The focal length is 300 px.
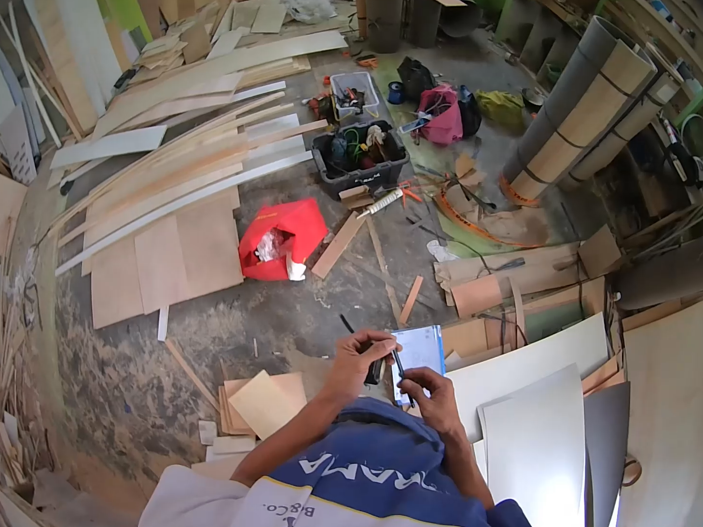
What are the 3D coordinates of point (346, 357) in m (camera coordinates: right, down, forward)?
(-0.008, 0.148, 0.453)

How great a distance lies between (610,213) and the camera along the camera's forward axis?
152.5 centimetres

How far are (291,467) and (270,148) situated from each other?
1697 millimetres

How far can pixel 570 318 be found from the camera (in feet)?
4.272

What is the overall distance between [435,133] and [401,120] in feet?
1.216

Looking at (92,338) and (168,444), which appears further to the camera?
(92,338)

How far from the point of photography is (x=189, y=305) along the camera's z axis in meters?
1.456

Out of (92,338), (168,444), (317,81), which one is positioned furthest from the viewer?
(317,81)

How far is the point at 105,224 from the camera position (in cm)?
148.7

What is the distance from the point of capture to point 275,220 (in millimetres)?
1350

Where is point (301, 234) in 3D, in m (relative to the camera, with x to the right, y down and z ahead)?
(-0.227, -0.135, 1.347)

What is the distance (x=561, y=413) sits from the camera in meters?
1.094

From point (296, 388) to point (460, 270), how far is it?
39.81 inches

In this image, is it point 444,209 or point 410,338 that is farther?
point 444,209

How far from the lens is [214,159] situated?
5.153 ft

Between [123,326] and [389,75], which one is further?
[389,75]

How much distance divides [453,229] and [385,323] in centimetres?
60.8

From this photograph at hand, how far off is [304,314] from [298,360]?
0.229 metres

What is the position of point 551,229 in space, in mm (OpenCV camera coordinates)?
(1198, -216, 1490)

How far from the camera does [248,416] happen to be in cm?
121.4

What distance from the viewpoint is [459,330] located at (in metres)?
1.335

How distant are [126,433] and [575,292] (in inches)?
109.47

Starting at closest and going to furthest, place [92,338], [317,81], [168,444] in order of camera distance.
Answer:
[168,444]
[92,338]
[317,81]
